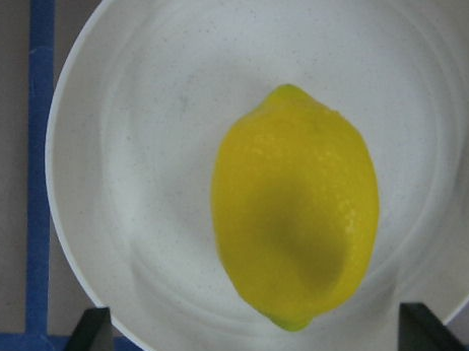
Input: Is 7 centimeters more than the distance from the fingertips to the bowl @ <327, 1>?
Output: nope
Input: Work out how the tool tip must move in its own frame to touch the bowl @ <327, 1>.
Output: 3.4 centimeters to the right, 11.4 centimeters up, 5.2 centimeters forward.
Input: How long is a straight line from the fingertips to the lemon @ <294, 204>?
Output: About 4.1 centimeters.
